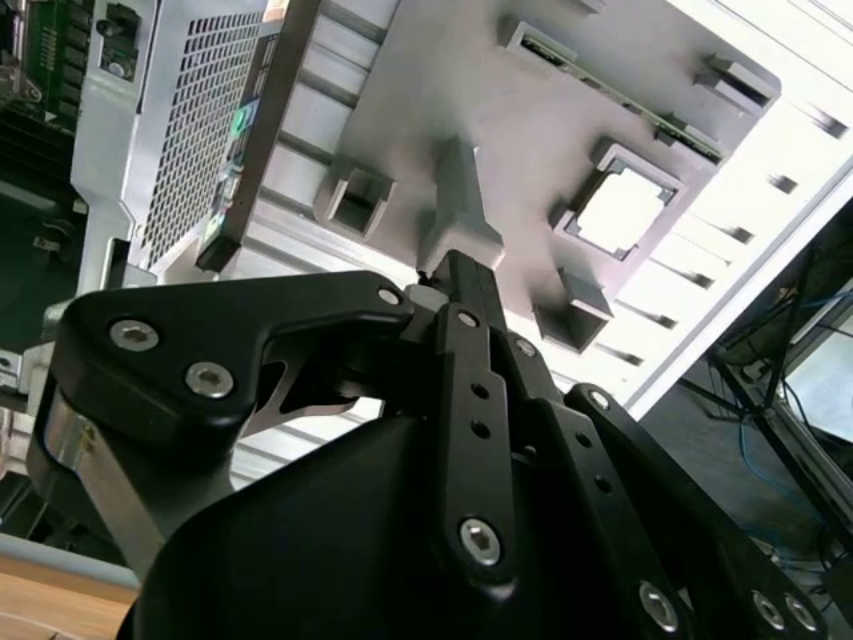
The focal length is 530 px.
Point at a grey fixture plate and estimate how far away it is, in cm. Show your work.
Location: (445, 80)
Endpoints: (376, 61), (691, 201)
Apparent size = sqrt((691 - 376)^2 + (201 - 61)^2) = 345 px
Actual size: about 21.7 cm
Depth = focal length * actual size / apparent size = 530 * 21.7 / 345 = 33.3 cm
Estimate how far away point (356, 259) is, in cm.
37.7
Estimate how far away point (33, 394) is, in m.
0.222
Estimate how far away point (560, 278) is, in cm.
37.4
